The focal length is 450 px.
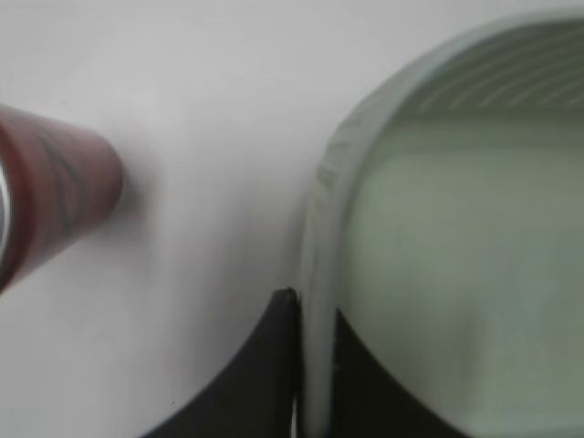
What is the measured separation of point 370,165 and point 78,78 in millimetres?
141

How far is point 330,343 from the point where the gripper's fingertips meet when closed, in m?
0.031

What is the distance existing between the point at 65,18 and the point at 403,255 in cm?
18.6

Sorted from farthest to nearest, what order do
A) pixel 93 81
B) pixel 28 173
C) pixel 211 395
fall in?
1. pixel 93 81
2. pixel 28 173
3. pixel 211 395

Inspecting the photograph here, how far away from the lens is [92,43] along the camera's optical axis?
21.0 cm

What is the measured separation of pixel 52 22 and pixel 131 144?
0.063 m

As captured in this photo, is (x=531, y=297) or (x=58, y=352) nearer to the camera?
(x=531, y=297)

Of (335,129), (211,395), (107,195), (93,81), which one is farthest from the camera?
(335,129)

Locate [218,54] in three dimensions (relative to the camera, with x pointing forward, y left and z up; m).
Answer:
(0.223, 0.036, 0.074)

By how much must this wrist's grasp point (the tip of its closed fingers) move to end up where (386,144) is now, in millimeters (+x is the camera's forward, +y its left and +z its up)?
(69, -37, 60)

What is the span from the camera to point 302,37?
23.1 cm

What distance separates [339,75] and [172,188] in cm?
10.5

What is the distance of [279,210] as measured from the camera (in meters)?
0.238

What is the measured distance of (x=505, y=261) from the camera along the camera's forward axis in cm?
19.8

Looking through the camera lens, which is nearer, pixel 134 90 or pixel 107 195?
pixel 107 195

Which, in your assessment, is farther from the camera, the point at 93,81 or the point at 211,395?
the point at 93,81

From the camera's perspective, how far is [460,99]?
0.617 ft

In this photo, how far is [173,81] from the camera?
0.220 metres

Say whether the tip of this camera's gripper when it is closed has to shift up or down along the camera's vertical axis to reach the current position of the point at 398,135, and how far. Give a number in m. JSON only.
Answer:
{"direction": "up", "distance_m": 0.064}

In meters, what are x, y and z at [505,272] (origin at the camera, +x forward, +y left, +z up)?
(0.198, -0.094, -0.030)

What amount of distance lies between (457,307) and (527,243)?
0.137ft

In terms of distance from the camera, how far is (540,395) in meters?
0.206

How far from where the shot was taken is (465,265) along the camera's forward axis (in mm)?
196

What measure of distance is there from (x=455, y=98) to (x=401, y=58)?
2.59 inches

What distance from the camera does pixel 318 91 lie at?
0.236m

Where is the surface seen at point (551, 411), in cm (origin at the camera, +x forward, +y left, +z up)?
(20.8, -11.9, -9.5)

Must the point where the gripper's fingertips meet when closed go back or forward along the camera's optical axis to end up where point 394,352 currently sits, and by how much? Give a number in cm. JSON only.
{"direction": "forward", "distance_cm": 7.7}
